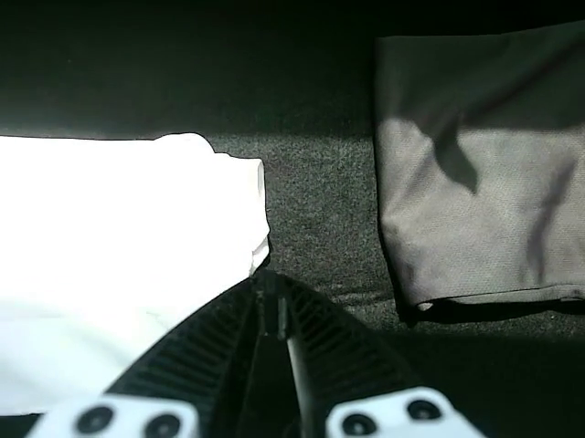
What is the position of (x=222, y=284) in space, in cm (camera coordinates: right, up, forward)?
(-3.8, -4.0, 23.6)

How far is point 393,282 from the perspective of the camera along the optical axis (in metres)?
0.24

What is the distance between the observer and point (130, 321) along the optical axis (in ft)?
0.76

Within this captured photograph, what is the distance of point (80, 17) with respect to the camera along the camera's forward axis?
0.26m

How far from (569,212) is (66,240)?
0.918 ft

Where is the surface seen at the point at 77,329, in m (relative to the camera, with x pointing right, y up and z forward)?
(-0.117, -0.064, 0.230)

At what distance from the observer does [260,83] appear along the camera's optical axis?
0.824 feet

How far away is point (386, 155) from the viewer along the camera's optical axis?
0.790 ft

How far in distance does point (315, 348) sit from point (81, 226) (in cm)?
18.9

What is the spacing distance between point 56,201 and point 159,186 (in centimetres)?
5.9

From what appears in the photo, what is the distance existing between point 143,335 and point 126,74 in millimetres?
154

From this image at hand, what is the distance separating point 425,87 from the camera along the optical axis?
0.24 metres

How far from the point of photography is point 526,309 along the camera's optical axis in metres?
0.24

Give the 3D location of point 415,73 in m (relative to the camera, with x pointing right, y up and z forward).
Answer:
(0.073, 0.081, 0.241)

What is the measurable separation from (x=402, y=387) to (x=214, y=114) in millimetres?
202

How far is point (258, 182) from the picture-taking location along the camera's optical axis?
243 millimetres

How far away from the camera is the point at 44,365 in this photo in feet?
0.74

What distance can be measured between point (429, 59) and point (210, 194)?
14.9 cm
